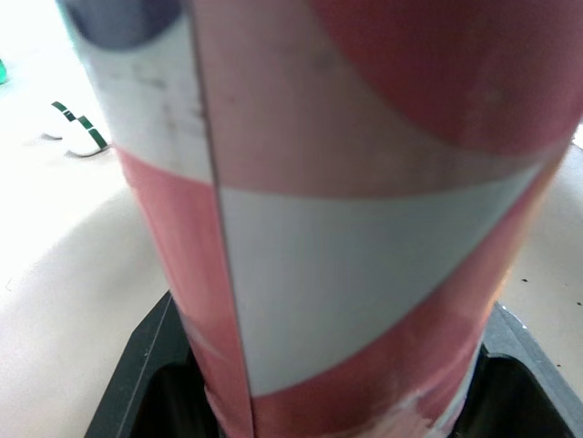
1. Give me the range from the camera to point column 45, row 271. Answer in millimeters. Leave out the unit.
137
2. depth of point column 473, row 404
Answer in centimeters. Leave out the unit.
6.6
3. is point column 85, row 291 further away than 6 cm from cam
yep
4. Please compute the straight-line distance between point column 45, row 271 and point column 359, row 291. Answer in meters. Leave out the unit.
0.134
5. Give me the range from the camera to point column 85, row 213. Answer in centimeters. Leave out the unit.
16.9
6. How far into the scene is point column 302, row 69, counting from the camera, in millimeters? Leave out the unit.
43
